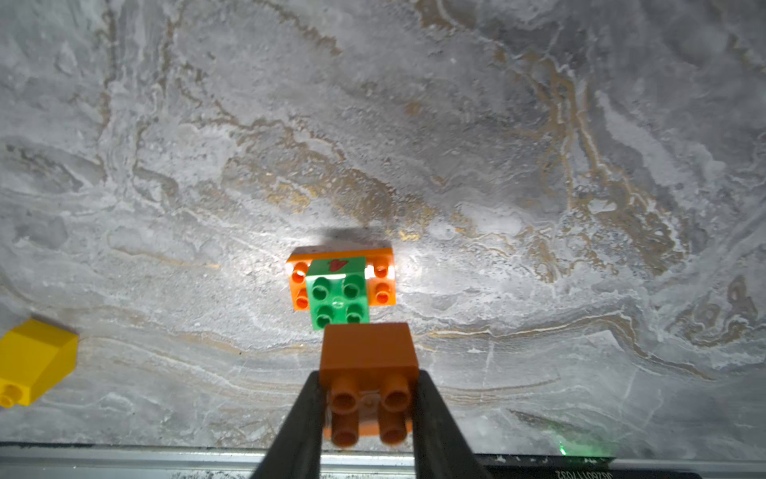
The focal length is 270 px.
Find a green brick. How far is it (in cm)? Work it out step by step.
Position in the image: (336, 285)
Opposite edges: (308, 295), (366, 290)
Size in the image = √((366 - 308)² + (295 - 290)²) = 58 px
True size ≈ 3.0 cm
Depth = focal length × true size / size in the image = 270 × 3.0 / 58 = 14.0 cm
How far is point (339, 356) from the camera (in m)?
0.085
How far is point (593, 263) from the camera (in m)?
0.166
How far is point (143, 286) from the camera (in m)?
0.174
